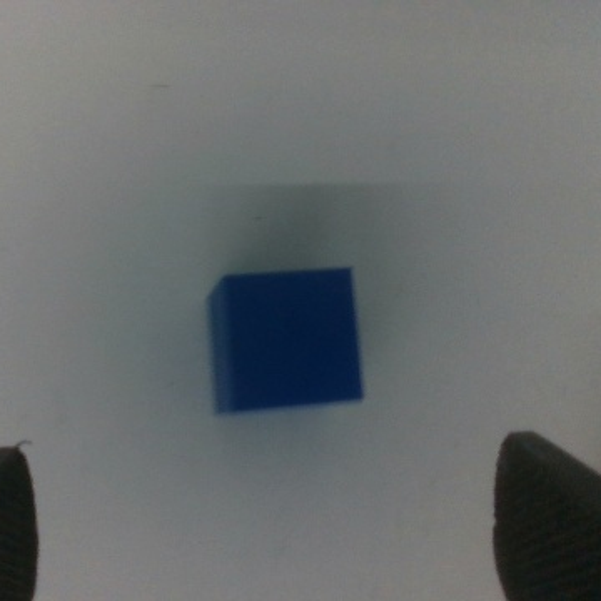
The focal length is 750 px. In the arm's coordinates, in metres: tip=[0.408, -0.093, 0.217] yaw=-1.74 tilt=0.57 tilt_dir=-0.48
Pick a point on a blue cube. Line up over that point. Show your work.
Blue cube: pixel (282, 314)
Spot straight below the gripper: (169, 448)
Offset right in the image: about 0.039 m
Offset up in the image: about 0.048 m
Image right, in the arm's axes = (cos(yaw), sin(yaw)) = (cos(-1.74), sin(-1.74)) = (-0.168, -0.986)
Image up, in the arm's axes = (-sin(yaw), cos(yaw)) = (0.986, -0.168)
Move = offset right * image right + offset up * image up = 0.039 * (-0.168, -0.986) + 0.048 * (0.986, -0.168) = (0.041, -0.047) m
New position = tip + move = (0.408, -0.093) + (0.041, -0.047) = (0.449, -0.140) m
Length of the move = sqrt(0.041^2 + (-0.047)^2) = 0.062 m
Already lined up (within 0.02 m)? 0.062 >= 0.02, so no
